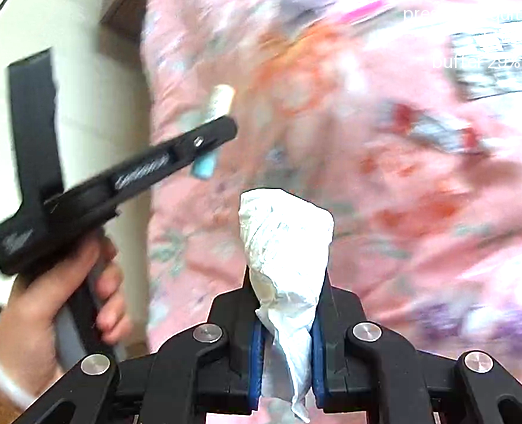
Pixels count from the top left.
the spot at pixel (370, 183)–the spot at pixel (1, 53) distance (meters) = 1.59
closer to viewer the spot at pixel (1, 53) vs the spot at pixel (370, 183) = spot at pixel (370, 183)
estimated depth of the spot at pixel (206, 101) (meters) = 0.60
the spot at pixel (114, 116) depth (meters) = 1.55
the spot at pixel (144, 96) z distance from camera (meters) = 1.78
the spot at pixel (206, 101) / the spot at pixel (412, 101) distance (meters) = 0.43
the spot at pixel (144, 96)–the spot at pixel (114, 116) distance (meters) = 0.29
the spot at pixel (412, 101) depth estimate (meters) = 0.24
